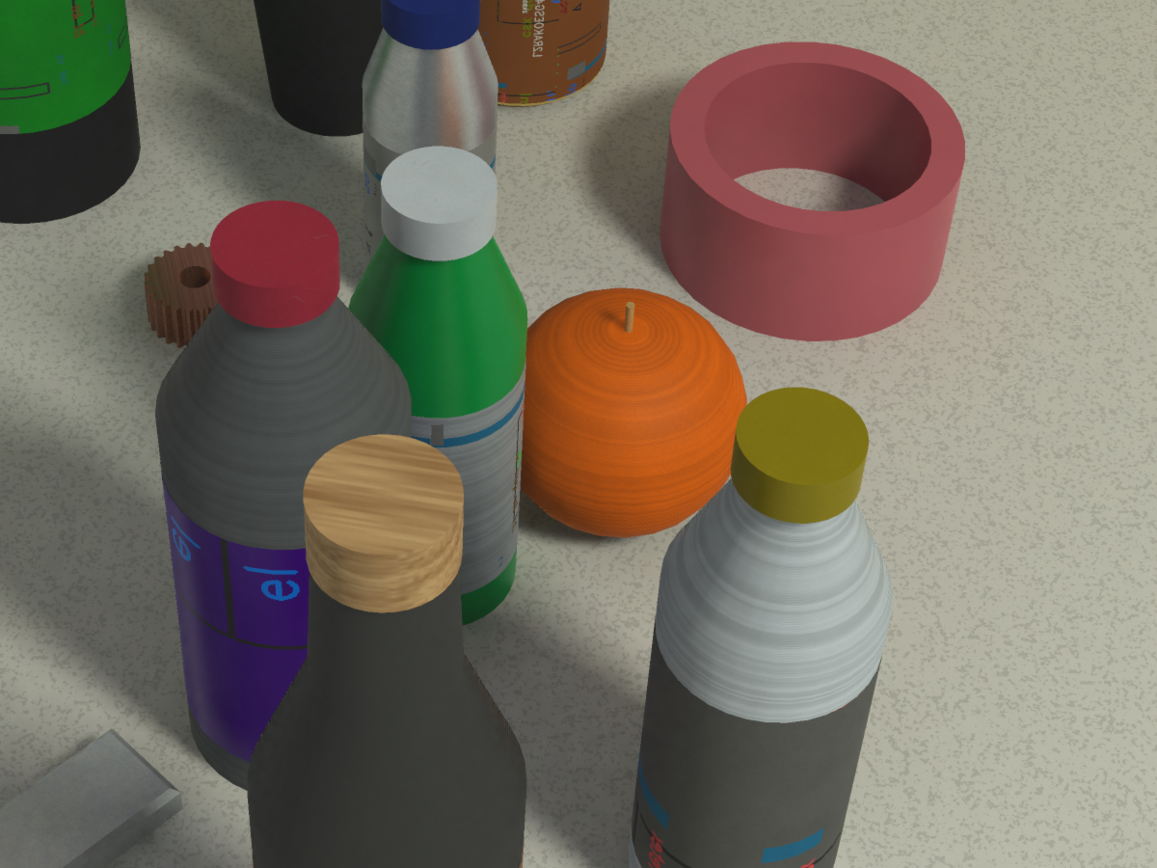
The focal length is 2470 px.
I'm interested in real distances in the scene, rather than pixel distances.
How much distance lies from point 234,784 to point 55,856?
5.6 centimetres

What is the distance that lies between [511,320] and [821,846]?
0.161 m

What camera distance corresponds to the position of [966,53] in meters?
0.932

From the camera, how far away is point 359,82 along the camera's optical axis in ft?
2.829

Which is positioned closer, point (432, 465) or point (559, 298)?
point (432, 465)

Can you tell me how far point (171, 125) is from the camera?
88.1cm

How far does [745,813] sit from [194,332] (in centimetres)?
28.1

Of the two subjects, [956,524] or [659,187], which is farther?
[659,187]

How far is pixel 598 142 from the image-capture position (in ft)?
2.908

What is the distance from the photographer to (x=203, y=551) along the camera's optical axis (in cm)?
62.0

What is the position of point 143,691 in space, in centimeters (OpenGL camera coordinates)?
(-12.6, -7.4, -71.2)

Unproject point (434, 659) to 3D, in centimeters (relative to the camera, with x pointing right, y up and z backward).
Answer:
(-2.8, -4.4, -48.1)

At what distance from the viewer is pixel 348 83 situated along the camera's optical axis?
0.861 m

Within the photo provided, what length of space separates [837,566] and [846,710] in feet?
0.149

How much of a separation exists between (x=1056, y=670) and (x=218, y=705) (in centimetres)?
24.9

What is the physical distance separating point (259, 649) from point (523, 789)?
0.134 m

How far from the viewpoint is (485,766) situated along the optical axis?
51.0cm

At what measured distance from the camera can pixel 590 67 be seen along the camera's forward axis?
896 millimetres

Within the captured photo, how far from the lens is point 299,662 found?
0.643 m

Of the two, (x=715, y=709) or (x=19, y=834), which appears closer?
(x=715, y=709)

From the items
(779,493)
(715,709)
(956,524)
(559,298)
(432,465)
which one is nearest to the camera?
(432,465)

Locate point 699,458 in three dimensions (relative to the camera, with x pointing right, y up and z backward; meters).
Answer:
(0.035, -0.007, -0.721)

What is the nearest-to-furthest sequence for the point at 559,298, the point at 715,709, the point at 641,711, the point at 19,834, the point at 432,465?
1. the point at 432,465
2. the point at 715,709
3. the point at 19,834
4. the point at 641,711
5. the point at 559,298
